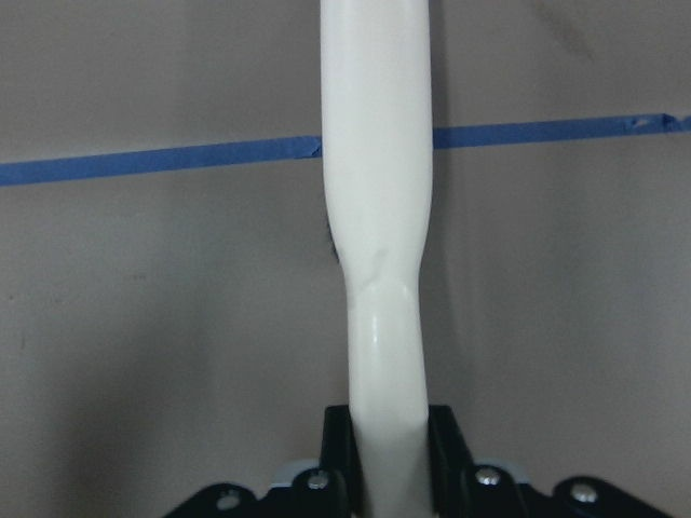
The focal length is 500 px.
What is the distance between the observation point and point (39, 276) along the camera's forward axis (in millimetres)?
220

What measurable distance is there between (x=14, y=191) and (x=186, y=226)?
7.6 centimetres

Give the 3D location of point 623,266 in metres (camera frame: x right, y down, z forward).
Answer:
(0.133, 0.002, 0.242)

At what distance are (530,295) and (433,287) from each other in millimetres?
47

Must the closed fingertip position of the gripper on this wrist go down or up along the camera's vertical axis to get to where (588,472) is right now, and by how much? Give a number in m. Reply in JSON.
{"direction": "down", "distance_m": 0.042}

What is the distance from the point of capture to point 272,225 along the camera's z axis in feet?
0.750

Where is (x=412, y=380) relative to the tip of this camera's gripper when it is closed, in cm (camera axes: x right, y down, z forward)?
(0.8, -1.9, 0.0)

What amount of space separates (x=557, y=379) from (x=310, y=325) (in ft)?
0.391

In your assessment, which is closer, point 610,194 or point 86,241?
point 86,241

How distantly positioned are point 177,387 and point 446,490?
0.137 m

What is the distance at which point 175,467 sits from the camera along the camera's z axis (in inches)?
8.70

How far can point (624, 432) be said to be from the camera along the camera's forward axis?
238 mm

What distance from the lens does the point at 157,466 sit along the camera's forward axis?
0.220 meters

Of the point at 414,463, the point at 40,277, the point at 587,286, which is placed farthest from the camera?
the point at 587,286

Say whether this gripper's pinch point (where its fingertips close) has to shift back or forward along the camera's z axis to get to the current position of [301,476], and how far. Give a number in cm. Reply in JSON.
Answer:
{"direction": "back", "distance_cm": 4.6}

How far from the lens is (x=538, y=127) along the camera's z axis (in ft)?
0.791

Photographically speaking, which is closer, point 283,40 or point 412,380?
point 412,380

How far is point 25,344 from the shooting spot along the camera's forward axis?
218 mm

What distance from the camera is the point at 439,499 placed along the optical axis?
142 mm

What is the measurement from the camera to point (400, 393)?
0.157 m

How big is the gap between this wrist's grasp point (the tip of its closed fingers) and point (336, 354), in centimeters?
7.2

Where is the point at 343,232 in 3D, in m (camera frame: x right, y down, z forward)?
(-0.002, -0.010, 0.181)

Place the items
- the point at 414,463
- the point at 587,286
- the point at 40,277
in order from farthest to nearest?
the point at 587,286 > the point at 40,277 > the point at 414,463

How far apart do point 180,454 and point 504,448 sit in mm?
147

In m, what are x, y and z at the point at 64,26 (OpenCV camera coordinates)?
(-0.128, -0.106, 0.225)

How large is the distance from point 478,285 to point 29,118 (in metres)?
0.217

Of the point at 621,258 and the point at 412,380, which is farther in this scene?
the point at 621,258
